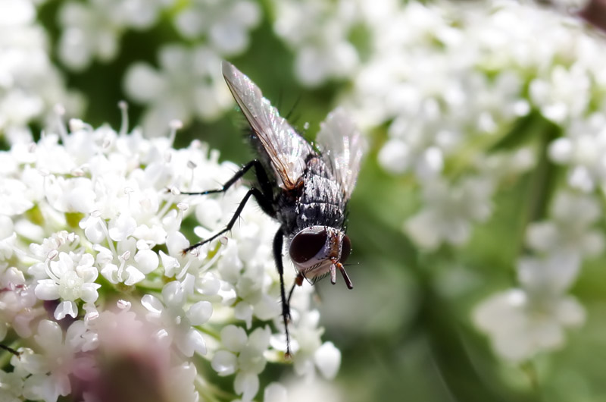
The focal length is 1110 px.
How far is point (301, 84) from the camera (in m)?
0.052
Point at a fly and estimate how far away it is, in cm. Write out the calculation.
Pixel: (298, 186)
Opposite edges: (229, 64), (288, 355)
Span in the image = √((288 − 229)² + (355 − 64)²) = 297 px
True span ≈ 1.0 cm
Depth = focal length × true span ÷ span in the image = 1110 × 1.0 ÷ 297 = 3.7 cm
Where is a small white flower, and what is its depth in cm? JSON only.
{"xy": [526, 322], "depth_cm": 4.8}
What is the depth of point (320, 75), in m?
0.051
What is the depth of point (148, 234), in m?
0.037
